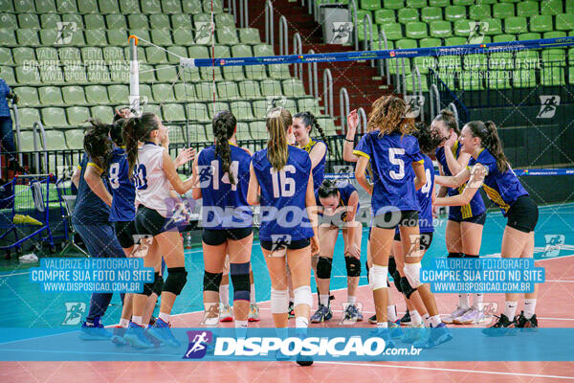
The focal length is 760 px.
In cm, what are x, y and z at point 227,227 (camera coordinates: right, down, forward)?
(-44, 26, 554)

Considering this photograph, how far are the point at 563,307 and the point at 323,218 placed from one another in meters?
2.25

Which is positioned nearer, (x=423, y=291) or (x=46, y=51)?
(x=423, y=291)

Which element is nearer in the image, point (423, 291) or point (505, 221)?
point (423, 291)

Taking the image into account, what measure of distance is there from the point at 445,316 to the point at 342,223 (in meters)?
1.20

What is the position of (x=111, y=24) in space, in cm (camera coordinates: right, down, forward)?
(-321, -305, 1389)

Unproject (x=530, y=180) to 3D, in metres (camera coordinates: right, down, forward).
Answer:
(4.73, -0.21, 14.77)

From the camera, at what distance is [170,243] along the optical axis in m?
5.66

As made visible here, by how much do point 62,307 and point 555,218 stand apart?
901cm

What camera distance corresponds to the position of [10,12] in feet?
44.0

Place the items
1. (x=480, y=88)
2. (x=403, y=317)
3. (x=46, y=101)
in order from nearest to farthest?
(x=403, y=317) → (x=46, y=101) → (x=480, y=88)

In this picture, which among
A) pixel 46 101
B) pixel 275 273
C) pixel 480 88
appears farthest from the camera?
pixel 480 88

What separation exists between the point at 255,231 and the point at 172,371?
8165 millimetres

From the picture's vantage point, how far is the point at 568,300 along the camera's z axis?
701 centimetres

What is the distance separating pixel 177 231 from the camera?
575 cm

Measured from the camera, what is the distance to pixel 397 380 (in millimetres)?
4785

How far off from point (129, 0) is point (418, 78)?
18.8 ft

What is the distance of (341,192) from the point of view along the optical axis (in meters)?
6.57

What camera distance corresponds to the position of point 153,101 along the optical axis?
12.8 meters

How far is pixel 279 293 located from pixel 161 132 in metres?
1.63

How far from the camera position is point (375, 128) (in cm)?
565

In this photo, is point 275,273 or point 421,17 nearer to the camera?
point 275,273

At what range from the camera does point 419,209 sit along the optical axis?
5613mm
